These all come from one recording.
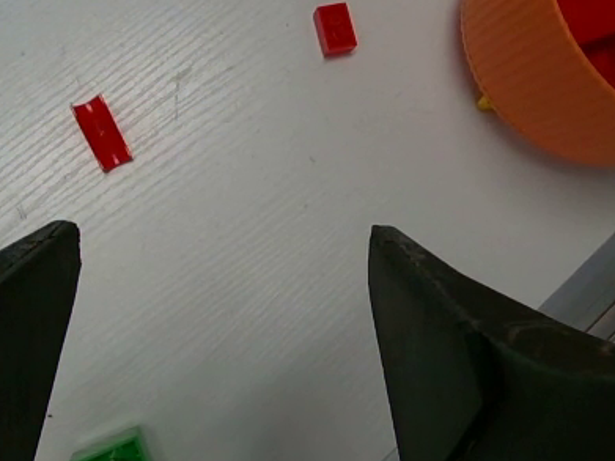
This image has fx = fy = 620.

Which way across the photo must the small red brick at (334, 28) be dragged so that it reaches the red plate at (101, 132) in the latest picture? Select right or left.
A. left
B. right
A
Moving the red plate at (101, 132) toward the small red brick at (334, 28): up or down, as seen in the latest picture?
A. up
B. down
A
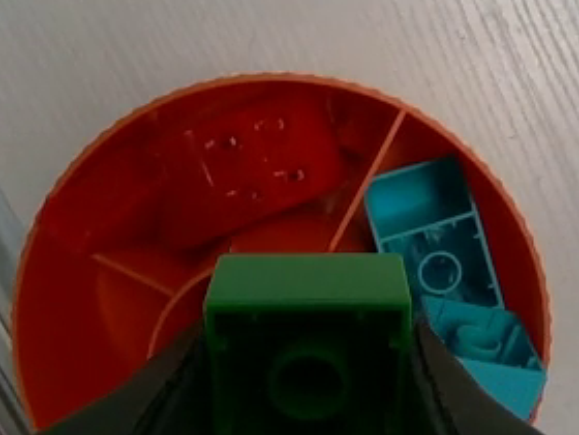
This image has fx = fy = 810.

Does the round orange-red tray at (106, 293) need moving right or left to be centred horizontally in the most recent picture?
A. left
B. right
B
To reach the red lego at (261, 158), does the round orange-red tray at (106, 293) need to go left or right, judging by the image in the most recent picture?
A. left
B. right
B
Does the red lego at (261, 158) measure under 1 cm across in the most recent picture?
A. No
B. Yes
A
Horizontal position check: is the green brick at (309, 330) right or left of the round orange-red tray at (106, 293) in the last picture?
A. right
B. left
A
